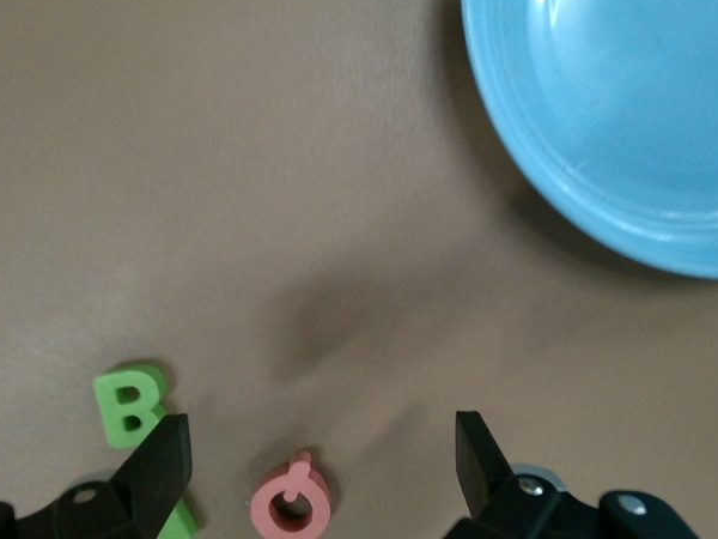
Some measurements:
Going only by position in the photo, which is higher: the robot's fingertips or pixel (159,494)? the robot's fingertips
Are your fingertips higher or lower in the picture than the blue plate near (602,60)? lower
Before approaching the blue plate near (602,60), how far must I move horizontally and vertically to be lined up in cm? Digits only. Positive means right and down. (+10.3, -13.0)
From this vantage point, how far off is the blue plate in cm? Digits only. 17.0
